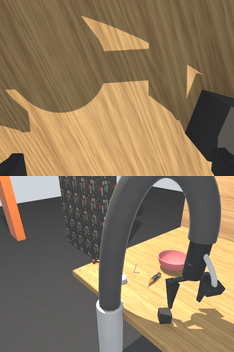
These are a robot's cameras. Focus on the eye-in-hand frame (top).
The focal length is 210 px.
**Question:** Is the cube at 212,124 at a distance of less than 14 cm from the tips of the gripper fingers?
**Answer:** Yes

